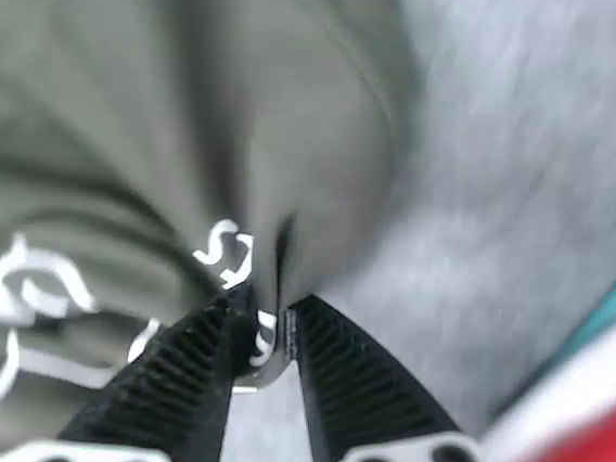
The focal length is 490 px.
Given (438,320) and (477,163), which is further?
(438,320)

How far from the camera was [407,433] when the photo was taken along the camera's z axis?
0.280 feet

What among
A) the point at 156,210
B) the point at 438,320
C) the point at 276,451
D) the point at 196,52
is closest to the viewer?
the point at 196,52

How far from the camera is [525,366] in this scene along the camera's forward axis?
0.178 metres

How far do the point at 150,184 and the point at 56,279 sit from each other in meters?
0.048

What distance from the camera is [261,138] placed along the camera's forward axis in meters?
0.135

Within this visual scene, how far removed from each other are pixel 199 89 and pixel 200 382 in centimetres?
7.5

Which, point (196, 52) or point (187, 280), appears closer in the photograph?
point (196, 52)

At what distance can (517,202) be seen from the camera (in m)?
0.146

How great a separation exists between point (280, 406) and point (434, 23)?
147mm

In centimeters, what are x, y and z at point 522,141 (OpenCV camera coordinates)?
(5.9, -2.5, 13.7)

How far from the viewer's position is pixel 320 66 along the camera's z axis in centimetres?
12.5

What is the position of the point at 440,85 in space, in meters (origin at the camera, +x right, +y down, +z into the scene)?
(0.035, -0.038, 0.131)

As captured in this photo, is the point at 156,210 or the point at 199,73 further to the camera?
the point at 156,210

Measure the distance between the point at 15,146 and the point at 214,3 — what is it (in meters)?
0.072

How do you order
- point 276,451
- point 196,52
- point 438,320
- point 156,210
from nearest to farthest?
point 196,52 → point 156,210 → point 438,320 → point 276,451

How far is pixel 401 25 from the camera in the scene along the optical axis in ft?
0.403

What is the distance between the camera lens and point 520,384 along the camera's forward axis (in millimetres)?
183

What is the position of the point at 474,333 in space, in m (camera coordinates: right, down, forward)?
(0.057, 0.035, 0.172)

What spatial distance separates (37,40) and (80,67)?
0.040 feet

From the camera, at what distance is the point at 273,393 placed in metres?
0.192

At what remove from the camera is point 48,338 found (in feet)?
0.552
